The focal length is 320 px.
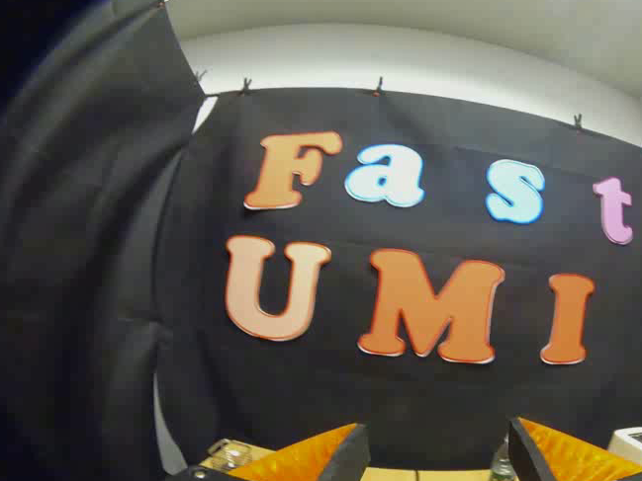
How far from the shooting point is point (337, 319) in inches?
31.63

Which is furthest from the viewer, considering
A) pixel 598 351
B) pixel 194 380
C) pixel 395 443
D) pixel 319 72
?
pixel 319 72

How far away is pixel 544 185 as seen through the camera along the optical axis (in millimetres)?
696

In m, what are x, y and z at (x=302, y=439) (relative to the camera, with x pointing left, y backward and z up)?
(0.115, -0.776, -0.649)

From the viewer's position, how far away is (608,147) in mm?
647

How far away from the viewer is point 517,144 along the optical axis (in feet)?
2.606

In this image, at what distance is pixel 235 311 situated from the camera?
2.905 feet

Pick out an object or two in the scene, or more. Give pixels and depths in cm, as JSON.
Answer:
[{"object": "small bottle", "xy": [503, 470], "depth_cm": 39.7}]

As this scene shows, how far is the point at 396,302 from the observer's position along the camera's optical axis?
771 millimetres

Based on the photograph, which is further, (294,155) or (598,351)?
(294,155)

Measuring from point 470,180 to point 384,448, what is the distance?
0.913 metres

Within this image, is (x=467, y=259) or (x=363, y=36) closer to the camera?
(x=467, y=259)

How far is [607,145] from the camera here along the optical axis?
65.0cm

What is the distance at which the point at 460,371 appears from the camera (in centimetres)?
68.5

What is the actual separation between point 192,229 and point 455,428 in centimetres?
104.6

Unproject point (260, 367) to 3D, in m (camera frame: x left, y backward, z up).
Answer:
(0.199, -0.838, -0.398)

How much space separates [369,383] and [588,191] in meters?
0.877

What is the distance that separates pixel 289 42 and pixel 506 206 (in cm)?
149.2
